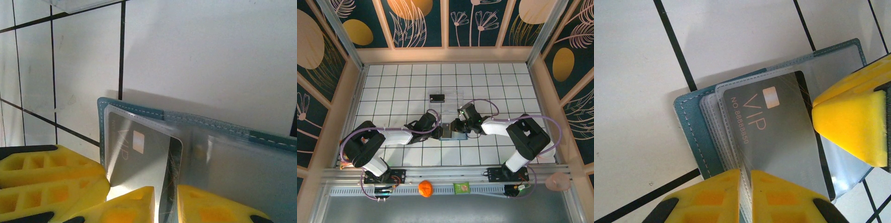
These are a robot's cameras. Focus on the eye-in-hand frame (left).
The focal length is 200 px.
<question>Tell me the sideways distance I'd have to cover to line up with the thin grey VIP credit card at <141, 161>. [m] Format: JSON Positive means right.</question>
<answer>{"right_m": -0.013}</answer>
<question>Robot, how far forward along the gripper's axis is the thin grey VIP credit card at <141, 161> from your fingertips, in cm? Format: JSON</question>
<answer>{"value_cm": 2.4}</answer>
